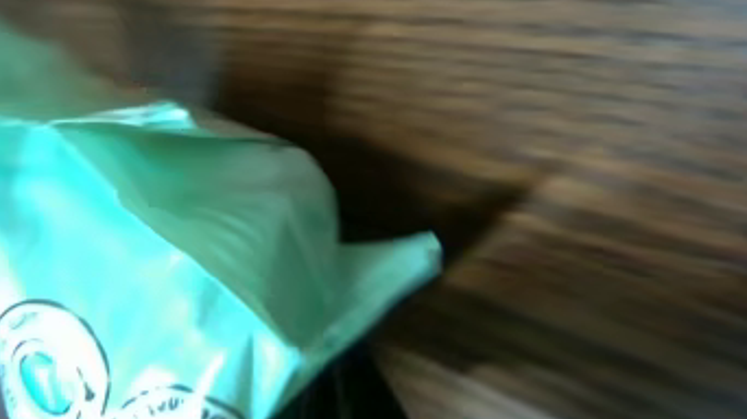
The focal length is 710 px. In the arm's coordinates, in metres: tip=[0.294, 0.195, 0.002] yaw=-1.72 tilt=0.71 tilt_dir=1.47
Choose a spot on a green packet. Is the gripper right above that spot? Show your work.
Green packet: at (175, 293)
Spot straight below the gripper: (371, 320)
Gap right in the image ≈ -0.002 m
Gap up in the image ≈ 0.025 m
Image right, in the arm's axes = (cos(yaw), sin(yaw)) = (cos(-1.72), sin(-1.72)) = (-0.149, -0.989)
Image up, in the arm's axes = (-sin(yaw), cos(yaw)) = (0.989, -0.149)
Move = gap right × image right + gap up × image up = -0.002 × (-0.149, -0.989) + 0.025 × (0.989, -0.149) = (0.025, -0.002) m
Target = tip + move = (0.294, 0.195) + (0.025, -0.002) = (0.319, 0.193) m
Distance to move = √(0.025² + (-0.002)²) = 0.025 m
Lined up (within 0.02 m)? 0.025 ≥ 0.02, so no
